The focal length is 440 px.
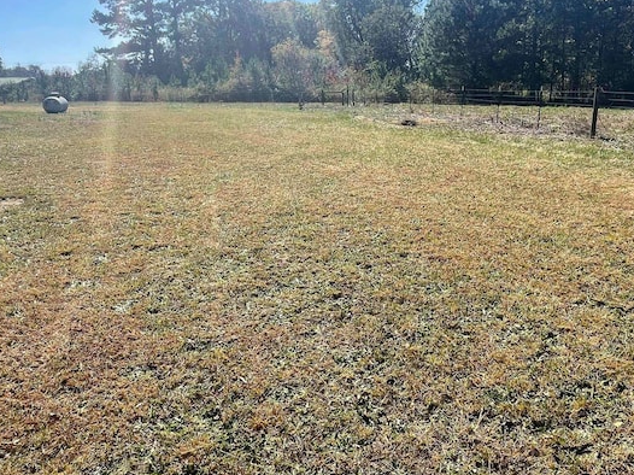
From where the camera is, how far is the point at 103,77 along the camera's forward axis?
30.8 meters

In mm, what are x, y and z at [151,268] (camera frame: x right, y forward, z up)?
(-1284, 3483, -240)

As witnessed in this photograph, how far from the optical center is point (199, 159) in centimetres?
803

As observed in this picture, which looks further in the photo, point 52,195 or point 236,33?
point 236,33

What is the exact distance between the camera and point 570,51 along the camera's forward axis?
23.5m

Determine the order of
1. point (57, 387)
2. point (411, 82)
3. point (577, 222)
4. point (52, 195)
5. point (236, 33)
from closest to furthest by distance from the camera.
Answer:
1. point (57, 387)
2. point (577, 222)
3. point (52, 195)
4. point (411, 82)
5. point (236, 33)

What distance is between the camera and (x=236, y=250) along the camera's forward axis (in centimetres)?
381

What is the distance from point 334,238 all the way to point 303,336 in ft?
5.27

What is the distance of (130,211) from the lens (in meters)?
4.97

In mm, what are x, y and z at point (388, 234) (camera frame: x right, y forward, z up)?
(664, 4056, 27)

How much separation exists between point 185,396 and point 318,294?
1.17m

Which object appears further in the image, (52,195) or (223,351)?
(52,195)

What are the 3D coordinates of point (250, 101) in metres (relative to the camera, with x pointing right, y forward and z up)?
(-4.22, 28.34, 8.59)

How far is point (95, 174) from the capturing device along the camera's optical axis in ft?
22.7

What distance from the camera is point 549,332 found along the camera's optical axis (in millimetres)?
2457

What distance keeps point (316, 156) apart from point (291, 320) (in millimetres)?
5786

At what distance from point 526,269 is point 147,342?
2.62m

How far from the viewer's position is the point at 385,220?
446cm

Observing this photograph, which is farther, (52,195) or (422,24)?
(422,24)

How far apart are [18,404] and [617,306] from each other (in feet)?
10.8

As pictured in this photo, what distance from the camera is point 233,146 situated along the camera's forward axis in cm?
950

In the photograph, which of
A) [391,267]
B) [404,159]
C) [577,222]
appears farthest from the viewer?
[404,159]

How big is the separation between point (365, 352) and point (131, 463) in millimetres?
1194
